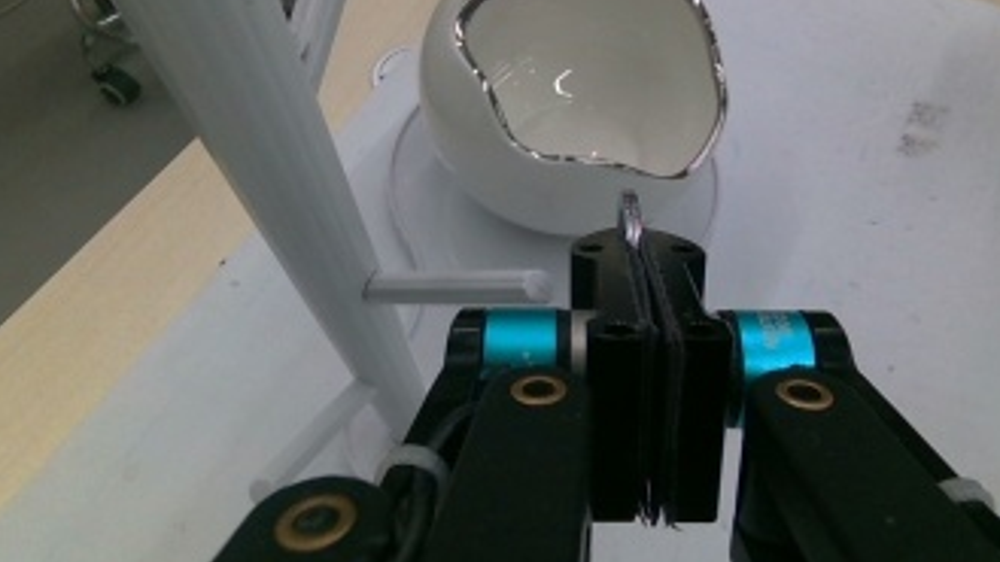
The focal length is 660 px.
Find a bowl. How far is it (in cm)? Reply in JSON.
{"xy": [569, 56], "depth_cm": 31.5}
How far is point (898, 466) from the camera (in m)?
0.06
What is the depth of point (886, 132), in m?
0.39
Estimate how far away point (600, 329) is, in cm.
8.7
